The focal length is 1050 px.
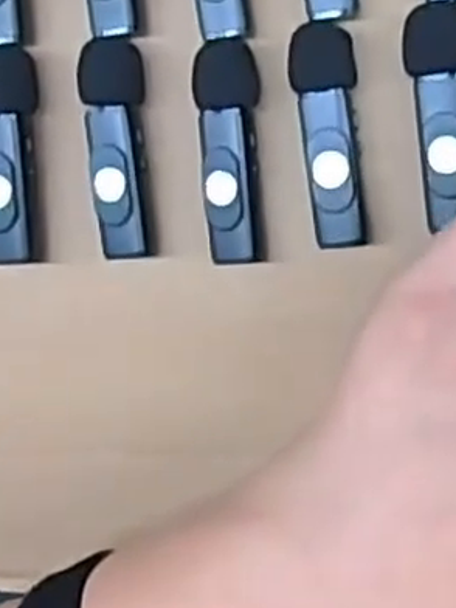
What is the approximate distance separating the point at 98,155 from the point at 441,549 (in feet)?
0.50

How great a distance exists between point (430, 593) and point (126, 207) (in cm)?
14.3

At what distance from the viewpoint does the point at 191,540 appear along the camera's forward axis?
0.880ft

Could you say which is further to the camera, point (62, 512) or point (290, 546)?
point (62, 512)

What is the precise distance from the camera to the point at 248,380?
316 millimetres

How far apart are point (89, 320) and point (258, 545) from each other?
0.11 meters

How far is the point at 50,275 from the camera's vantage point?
0.33 m

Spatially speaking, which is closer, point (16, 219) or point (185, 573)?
point (185, 573)

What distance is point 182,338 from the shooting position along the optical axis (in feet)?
1.06

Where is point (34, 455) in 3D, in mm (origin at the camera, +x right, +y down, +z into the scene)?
(-60, 47, 339)

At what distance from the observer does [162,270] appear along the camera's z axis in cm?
32.1

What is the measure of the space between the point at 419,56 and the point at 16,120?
0.12 metres

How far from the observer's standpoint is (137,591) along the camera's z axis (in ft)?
0.88

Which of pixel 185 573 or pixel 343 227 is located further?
pixel 343 227

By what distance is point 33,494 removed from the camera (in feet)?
1.11

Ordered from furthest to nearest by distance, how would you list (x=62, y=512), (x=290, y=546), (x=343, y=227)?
(x=62, y=512)
(x=343, y=227)
(x=290, y=546)

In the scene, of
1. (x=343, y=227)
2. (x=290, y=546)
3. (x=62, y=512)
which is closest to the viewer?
(x=290, y=546)

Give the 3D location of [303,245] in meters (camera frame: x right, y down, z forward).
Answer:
(0.023, -0.018, 0.316)

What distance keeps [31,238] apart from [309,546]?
0.445 feet

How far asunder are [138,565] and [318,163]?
11.8cm

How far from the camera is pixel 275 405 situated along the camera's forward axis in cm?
31.3

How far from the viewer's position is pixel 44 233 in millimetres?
332

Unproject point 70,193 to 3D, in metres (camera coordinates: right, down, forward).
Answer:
(-0.048, -0.034, 0.328)
